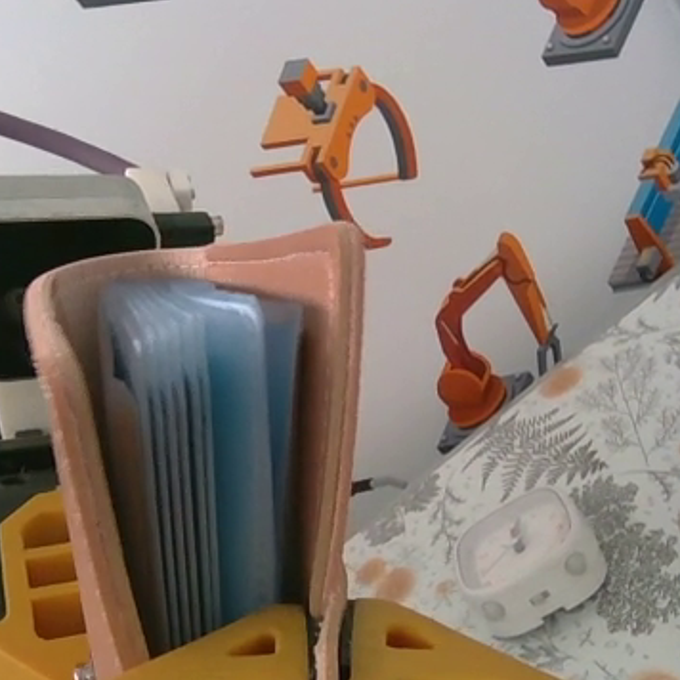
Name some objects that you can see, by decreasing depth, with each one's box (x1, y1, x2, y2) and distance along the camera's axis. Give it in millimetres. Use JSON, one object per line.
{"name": "white alarm clock", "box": [455, 487, 607, 638], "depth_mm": 470}
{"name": "blue card", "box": [181, 285, 281, 625], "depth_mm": 89}

